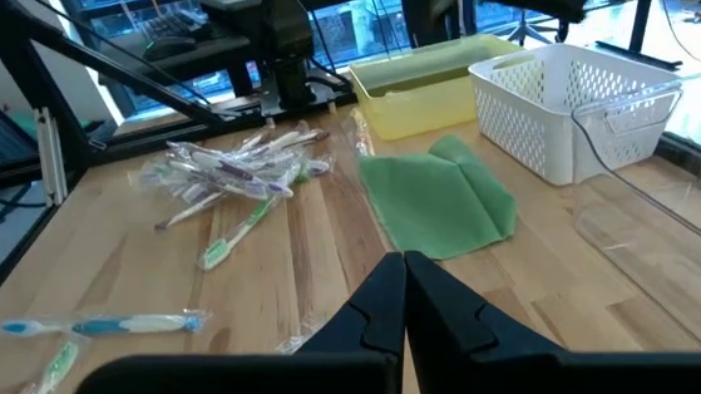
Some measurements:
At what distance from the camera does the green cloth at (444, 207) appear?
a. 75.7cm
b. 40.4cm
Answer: b
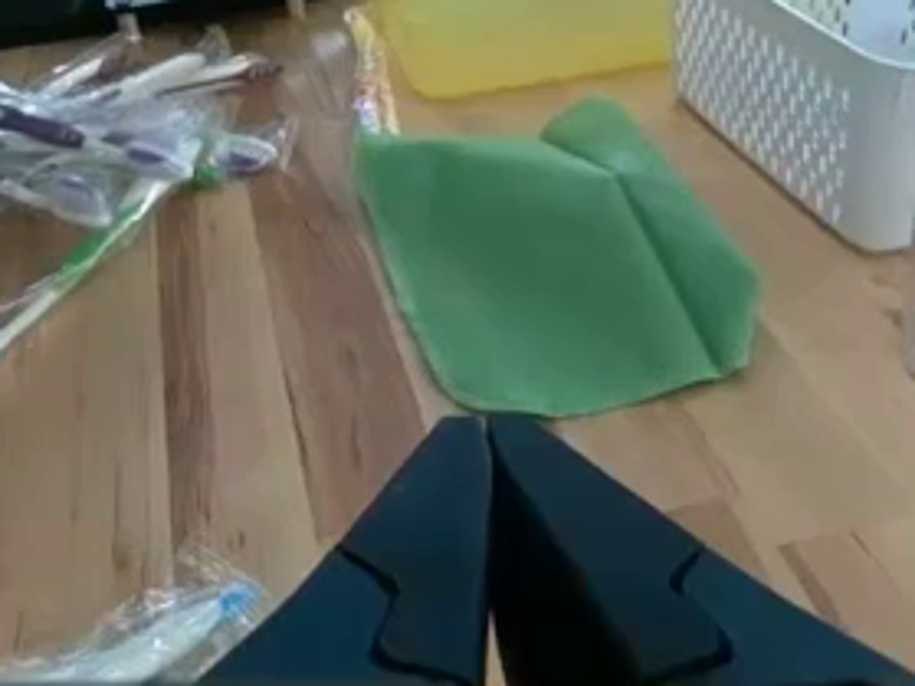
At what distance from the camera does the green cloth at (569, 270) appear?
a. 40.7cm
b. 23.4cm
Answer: a
